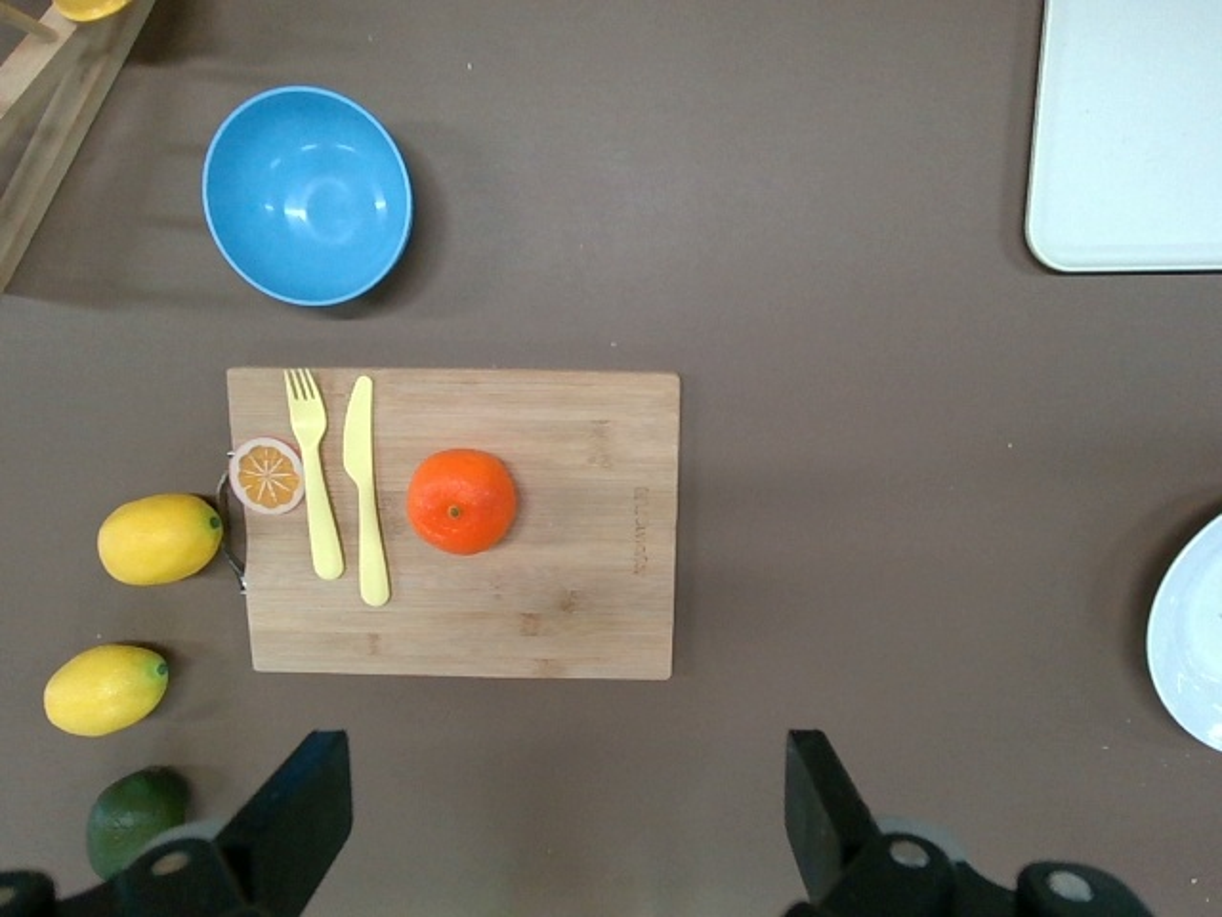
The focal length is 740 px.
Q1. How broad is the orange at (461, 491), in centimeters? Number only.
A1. 7.4

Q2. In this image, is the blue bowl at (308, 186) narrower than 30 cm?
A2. yes

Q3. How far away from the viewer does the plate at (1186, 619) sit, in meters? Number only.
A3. 0.567

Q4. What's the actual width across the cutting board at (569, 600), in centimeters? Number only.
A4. 32.6

